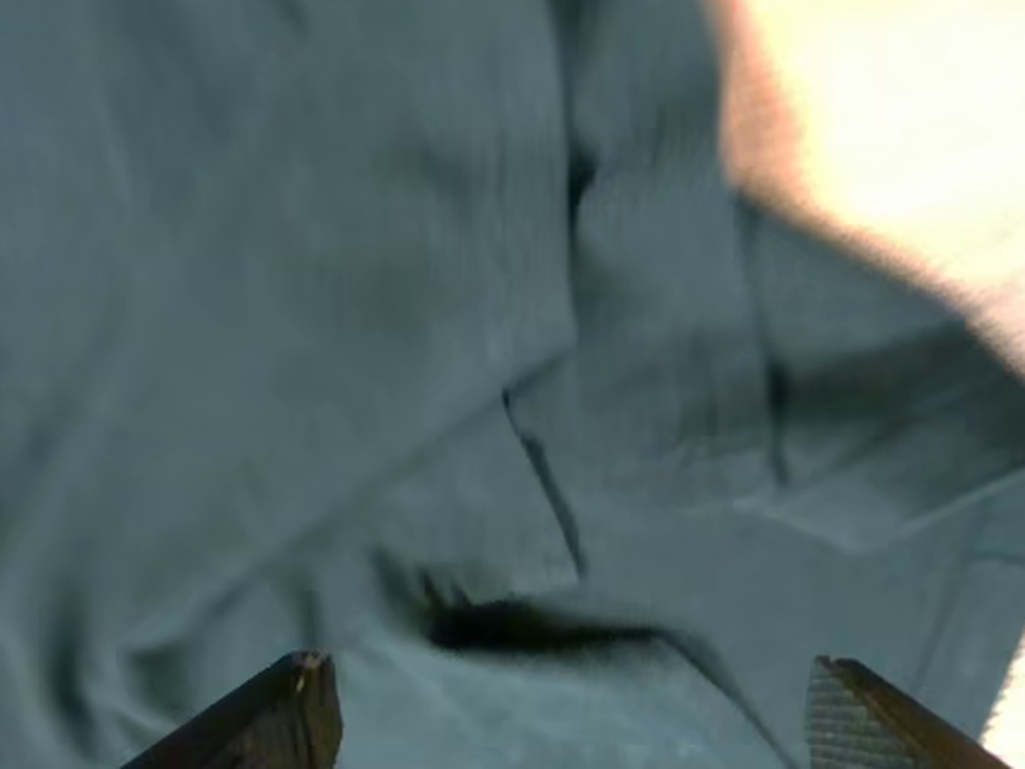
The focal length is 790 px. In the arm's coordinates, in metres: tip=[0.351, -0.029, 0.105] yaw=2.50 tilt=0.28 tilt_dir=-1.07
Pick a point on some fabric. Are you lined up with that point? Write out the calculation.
Fabric: pixel (307, 290)
Where the gripper would land: (687, 406)
Offset right in the picture ≈ -0.109 m
Offset up in the picture ≈ 0.025 m
Picture right, in the arm's axes = (cos(yaw), sin(yaw)) = (cos(2.50), sin(2.50)) = (-0.801, 0.598)
Picture up, in the arm's axes = (-sin(yaw), cos(yaw)) = (-0.598, -0.801)
Move = offset right · picture right + offset up · picture up = -0.109 · (-0.801, 0.598) + 0.025 · (-0.598, -0.801) = (0.072, -0.085) m
Target = tip + move = (0.351, -0.029) + (0.072, -0.085) = (0.423, -0.114) m
Distance to move = √(0.072² + (-0.085)²) = 0.111 m
Lined up (within 0.02 m)? 0.111 ≥ 0.02, so no
